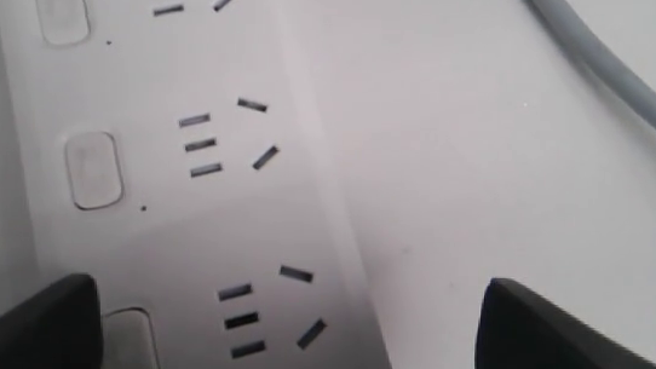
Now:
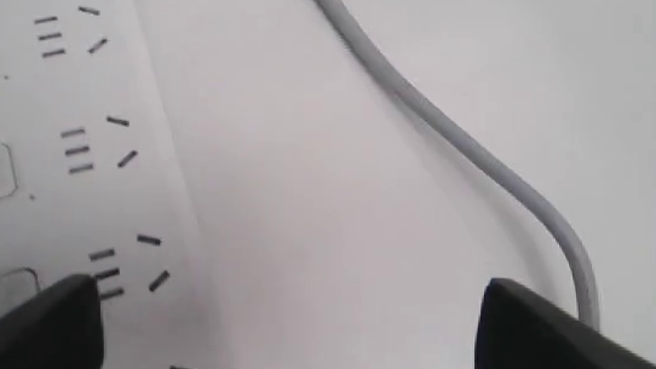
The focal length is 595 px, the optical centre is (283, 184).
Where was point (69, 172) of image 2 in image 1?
[190, 175]
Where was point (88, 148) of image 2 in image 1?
[215, 141]
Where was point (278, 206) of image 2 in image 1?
[452, 221]
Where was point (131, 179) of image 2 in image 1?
[270, 186]
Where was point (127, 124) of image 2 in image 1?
[265, 109]
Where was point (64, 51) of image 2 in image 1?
[182, 8]
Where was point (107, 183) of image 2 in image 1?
[239, 190]
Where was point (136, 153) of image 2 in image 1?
[276, 149]
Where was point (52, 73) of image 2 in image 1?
[167, 37]
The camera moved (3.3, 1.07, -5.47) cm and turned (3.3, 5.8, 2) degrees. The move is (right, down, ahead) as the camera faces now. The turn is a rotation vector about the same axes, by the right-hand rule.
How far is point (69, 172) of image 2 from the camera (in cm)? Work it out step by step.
Match in image 1: (190, 175)
Lens distortion: small
Without the rotation = (190, 175) rotated by (-3.3, -5.8, -2) degrees = (127, 214)
Parallax in x = 127 - 69 = 58 px
Pixels from centre = 127 - 283 = -156 px
Depth = (focal length * move right - pixels from centre * move ahead) / parallax = (595 * 3.3 - (-156) * (-5.47)) / 58 = (1963.5 - 853.32) / 58 = 1110.18 / 58 = 19.1 cm
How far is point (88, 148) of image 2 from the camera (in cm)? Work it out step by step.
Match in image 1: (215, 141)
Lens distortion: small
Without the rotation = (215, 141) rotated by (-3.3, -5.8, -2) degrees = (152, 178)
Parallax in x = 152 - 88 = 64 px
Pixels from centre = 152 - 283 = -131 px
Depth = (focal length * move right - pixels from centre * move ahead) / parallax = (595 * 3.3 - (-131) * (-5.47)) / 64 = (1963.5 - 716.57) / 64 = 1246.93 / 64 = 19.5 cm
